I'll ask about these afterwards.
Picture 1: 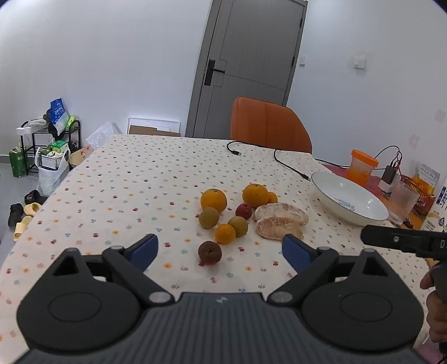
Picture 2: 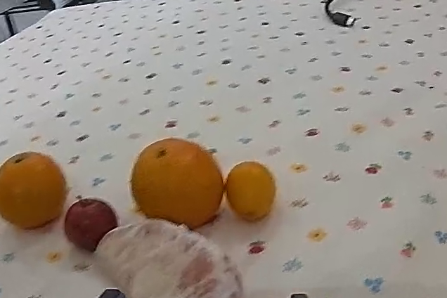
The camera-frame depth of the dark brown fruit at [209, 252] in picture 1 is 21.4 cm.
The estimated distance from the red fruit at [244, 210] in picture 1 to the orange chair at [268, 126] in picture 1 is 67.6 cm.
